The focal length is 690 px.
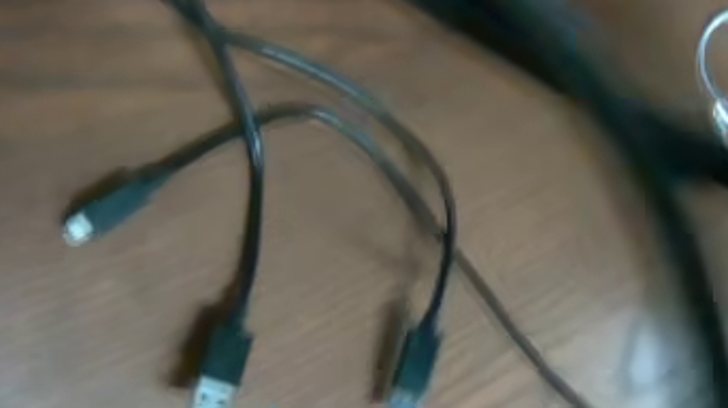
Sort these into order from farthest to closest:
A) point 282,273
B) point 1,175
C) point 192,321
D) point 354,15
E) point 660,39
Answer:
point 660,39 → point 354,15 → point 282,273 → point 192,321 → point 1,175

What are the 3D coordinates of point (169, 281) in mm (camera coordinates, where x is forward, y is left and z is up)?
(247, 66, -27)

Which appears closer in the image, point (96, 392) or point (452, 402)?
point (96, 392)

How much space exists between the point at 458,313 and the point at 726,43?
1.114 ft

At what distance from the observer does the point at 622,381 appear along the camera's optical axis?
37.4 centimetres

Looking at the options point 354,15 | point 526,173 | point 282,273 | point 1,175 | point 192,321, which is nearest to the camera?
point 1,175

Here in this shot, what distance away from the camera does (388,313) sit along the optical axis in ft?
0.965

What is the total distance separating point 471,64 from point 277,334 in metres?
0.165

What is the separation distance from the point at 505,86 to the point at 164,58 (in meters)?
0.174

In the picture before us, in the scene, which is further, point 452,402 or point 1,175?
point 452,402

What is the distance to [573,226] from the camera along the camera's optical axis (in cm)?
36.9

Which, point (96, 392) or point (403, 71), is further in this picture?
point (403, 71)

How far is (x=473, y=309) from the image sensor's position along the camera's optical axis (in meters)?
0.321

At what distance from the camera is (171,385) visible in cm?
24.2

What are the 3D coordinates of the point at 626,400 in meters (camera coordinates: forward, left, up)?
(0.375, -0.148, -0.111)

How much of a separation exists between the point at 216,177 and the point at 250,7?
7.0 cm

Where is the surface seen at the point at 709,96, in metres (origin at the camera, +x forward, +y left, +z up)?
(0.471, -0.248, 0.078)

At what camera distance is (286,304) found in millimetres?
270

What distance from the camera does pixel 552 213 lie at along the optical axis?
1.185 feet

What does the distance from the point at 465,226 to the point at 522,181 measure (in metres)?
0.048

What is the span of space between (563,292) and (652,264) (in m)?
0.085

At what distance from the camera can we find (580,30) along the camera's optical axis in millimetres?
395

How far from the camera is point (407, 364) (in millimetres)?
289
